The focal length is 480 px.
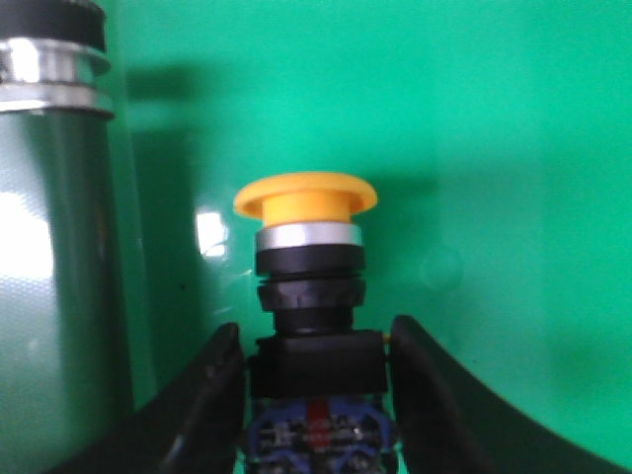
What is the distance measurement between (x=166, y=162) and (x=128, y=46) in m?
0.042

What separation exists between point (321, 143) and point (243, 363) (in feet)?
0.305

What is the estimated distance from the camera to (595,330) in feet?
0.594

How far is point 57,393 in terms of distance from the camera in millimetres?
112

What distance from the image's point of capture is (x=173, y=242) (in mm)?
169

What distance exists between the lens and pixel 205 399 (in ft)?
0.267

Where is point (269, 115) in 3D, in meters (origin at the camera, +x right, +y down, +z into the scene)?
(-0.018, -0.040, 0.174)

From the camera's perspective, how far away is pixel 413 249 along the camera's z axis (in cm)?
17.6

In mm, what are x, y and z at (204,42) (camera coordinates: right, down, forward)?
(-41, -65, 173)

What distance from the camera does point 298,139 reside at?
17.5 centimetres

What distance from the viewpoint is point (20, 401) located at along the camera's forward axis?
4.27 inches

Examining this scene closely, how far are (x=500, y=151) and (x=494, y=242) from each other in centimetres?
3.4

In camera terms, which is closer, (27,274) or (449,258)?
(27,274)

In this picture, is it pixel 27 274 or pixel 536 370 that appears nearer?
pixel 27 274

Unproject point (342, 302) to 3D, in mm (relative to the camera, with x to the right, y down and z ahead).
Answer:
(5, 17, 110)

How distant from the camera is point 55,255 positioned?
4.49 inches

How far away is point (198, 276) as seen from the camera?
0.557ft

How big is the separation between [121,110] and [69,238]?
6.9 cm

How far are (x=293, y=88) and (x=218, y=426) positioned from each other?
0.404 ft

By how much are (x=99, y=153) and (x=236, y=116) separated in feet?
0.194

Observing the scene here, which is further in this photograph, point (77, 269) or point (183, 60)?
point (183, 60)
